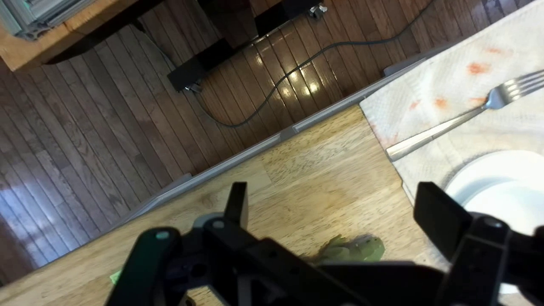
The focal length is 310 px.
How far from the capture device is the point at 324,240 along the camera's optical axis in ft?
1.35

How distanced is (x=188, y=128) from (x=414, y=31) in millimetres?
1005

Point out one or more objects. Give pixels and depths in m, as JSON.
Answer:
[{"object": "dinosaur toy", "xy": [350, 250], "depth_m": 0.374}]

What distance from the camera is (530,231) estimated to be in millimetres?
364

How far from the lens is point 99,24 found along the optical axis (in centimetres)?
43.5

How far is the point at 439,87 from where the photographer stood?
0.37 m

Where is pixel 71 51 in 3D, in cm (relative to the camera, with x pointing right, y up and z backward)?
(-30.5, 15.7, -47.0)

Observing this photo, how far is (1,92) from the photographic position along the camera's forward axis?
1.33 m

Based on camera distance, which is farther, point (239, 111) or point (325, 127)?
point (239, 111)

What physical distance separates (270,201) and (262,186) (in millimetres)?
22

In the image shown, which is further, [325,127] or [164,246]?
[325,127]

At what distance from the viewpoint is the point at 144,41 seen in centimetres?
126.7

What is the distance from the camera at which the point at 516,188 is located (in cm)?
35.6

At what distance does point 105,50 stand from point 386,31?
1.15 metres

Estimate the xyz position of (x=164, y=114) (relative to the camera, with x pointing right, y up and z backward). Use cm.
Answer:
(-46.3, 17.3, -131.7)

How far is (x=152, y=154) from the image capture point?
53.24 inches

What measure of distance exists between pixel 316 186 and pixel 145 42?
1155 millimetres

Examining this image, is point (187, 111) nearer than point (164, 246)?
No
